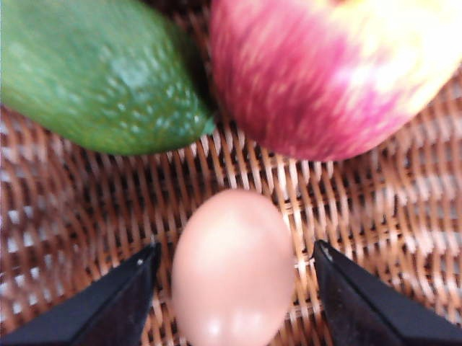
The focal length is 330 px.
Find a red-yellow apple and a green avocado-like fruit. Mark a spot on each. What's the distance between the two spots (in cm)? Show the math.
Red-yellow apple: pixel (332, 72), depth ≈ 7.3 cm
Green avocado-like fruit: pixel (94, 76), depth ≈ 9.0 cm
Gap in the image plane ≈ 6.0 cm
Depth gap = 9.0 − 7.3 = 1.7 cm
Distance = √(gap in the image plane² + depth gap²) = √(6.0² + 1.7²) = 6.2 cm
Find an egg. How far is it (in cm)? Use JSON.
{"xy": [232, 269], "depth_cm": 10.2}
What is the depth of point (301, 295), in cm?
14.2
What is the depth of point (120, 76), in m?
0.092
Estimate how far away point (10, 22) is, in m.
0.085
